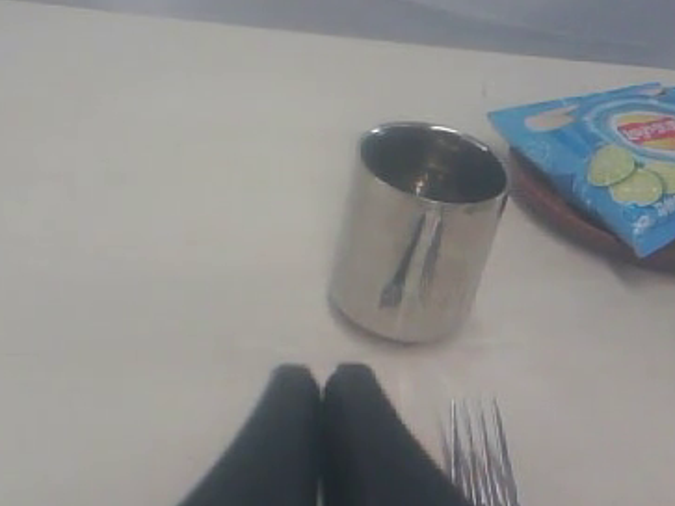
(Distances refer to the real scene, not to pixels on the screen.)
**Question:** Can you measure the spot at (424,345) to the spot at (4,138)?
**Answer:** 26.2 cm

**Question:** Less than 30 cm between the lens and the spot at (257,194)? True or false?
**Answer:** False

**Question:** What is the distance between the camera and the spot at (69,283)?
**Answer:** 41.7 cm

**Question:** Between the spot at (69,283) and the spot at (257,194), what's the distance?
**Answer:** 12.2 cm

**Question:** For the spot at (424,345) and the spot at (305,144), which is farther from the camera?
**Answer:** The spot at (305,144)

**Question:** Tell me how far into the scene the spot at (4,138) sits, measured from the camera.
**Answer:** 50.4 cm

